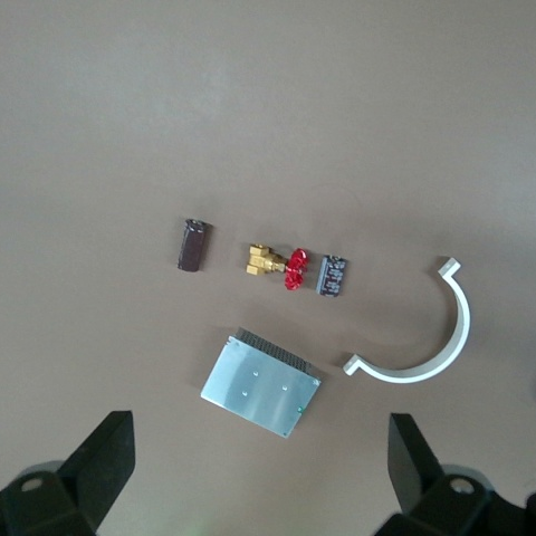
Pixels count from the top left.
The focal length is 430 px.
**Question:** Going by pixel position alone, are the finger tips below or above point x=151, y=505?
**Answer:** The finger tips appear above point x=151, y=505 in the photo.

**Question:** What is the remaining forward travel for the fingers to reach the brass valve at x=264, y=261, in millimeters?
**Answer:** The forward distance from the fingertips along the gripper's pointing direction to the brass valve at x=264, y=261 is 375 mm.

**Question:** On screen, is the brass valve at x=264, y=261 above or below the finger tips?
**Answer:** The brass valve at x=264, y=261 appears above the finger tips in the image.

